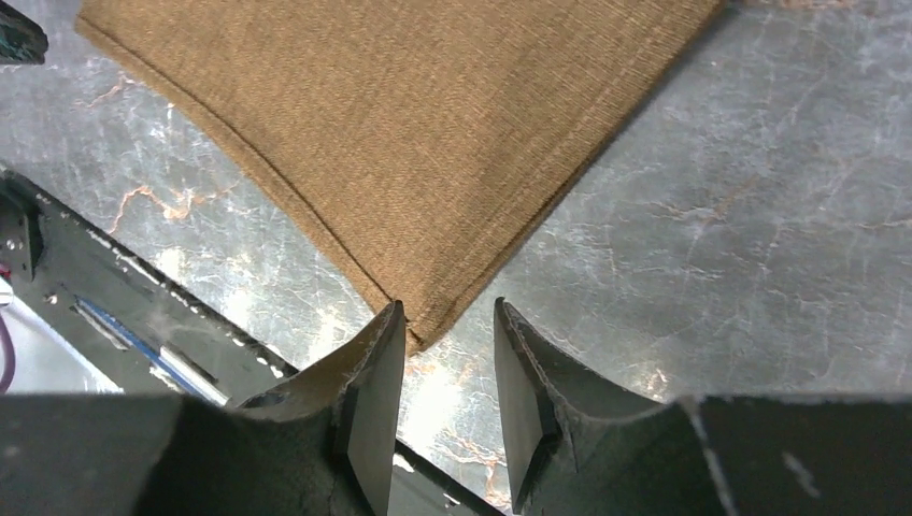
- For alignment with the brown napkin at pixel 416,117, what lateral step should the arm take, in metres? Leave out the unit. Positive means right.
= -0.013
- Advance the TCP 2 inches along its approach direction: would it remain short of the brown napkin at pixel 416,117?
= Yes
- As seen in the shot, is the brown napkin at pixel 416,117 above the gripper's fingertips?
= Yes
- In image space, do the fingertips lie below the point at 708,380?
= No
